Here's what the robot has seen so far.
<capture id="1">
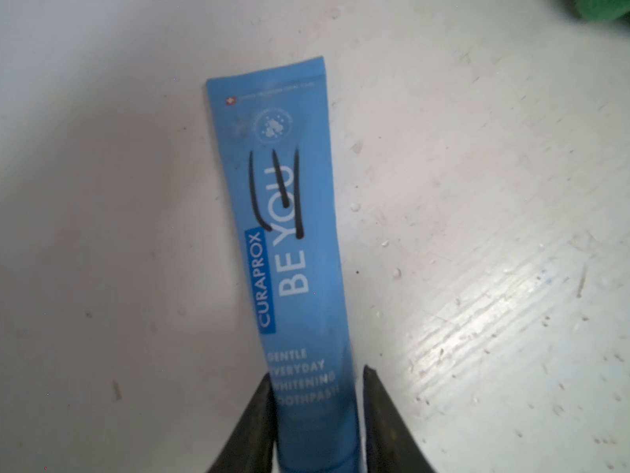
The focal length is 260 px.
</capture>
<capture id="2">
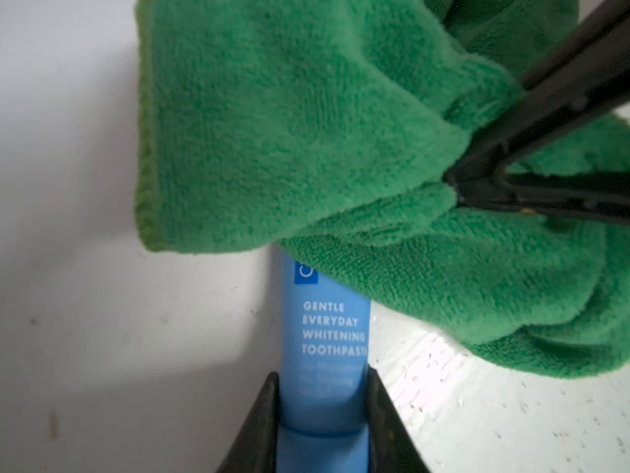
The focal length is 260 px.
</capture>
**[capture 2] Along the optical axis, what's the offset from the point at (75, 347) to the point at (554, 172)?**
approx. -2.6 cm

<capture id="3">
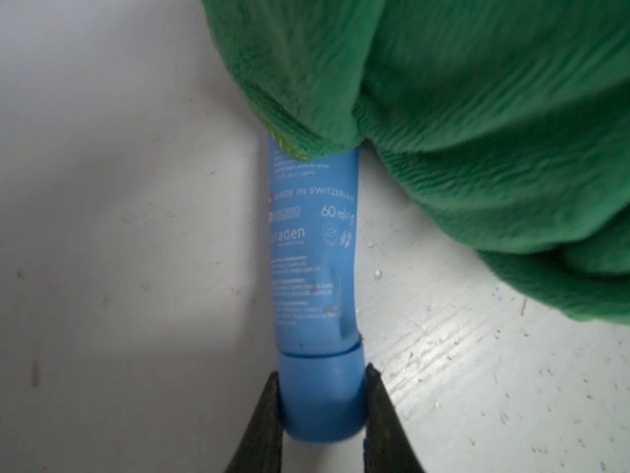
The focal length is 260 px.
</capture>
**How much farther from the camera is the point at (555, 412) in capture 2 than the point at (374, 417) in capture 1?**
3.6 cm

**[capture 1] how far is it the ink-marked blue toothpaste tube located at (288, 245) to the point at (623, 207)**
approx. 11.7 cm

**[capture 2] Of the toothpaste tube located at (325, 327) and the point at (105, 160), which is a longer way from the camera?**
the point at (105, 160)

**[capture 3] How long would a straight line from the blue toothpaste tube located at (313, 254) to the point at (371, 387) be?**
approx. 4.4 cm

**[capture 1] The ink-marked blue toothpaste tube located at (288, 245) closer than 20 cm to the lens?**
yes

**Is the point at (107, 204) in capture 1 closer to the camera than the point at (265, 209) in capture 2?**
no

